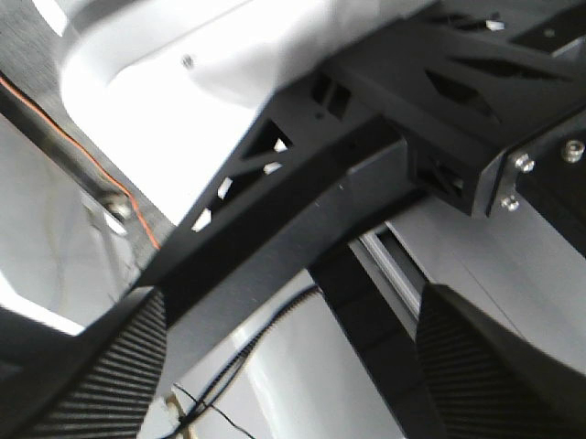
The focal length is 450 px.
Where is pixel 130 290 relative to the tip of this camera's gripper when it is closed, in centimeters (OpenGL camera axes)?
(-8.5, -1.6, -12.0)

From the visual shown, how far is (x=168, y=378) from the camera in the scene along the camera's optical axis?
24.5cm

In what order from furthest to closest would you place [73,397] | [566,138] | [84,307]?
[84,307], [566,138], [73,397]

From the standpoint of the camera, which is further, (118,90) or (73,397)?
(118,90)

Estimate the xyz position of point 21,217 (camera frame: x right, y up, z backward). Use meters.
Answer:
(-0.462, -0.031, -0.782)

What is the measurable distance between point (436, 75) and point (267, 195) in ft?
0.429

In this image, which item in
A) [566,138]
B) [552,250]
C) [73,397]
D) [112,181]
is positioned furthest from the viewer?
[112,181]

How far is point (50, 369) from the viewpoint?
3.05 inches

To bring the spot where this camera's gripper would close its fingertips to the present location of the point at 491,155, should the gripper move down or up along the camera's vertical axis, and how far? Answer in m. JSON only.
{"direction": "up", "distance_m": 0.053}

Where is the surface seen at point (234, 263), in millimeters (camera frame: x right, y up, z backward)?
(-31, -35, -245)

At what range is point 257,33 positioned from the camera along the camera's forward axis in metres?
0.341

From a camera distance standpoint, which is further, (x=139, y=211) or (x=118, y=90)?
(x=139, y=211)

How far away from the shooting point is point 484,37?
0.956 ft

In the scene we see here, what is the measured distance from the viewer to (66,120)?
3.490 ft

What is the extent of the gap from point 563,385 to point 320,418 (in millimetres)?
340

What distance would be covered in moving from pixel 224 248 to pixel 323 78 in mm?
191

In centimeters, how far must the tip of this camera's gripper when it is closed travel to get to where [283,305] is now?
24.4

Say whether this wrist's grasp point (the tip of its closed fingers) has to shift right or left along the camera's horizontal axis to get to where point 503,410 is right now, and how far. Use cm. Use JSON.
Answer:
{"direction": "right", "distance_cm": 3.7}

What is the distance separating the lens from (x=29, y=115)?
40.38 inches

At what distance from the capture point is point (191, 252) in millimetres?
252

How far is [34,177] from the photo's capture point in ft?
2.948

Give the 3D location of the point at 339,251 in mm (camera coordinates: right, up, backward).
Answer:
(35, -38, -329)

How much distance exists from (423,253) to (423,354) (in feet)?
0.721

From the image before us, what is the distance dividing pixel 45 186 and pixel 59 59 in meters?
0.683

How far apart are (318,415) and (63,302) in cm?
53.6

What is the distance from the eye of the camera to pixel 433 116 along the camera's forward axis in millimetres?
252

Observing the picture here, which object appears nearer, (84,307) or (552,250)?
(552,250)
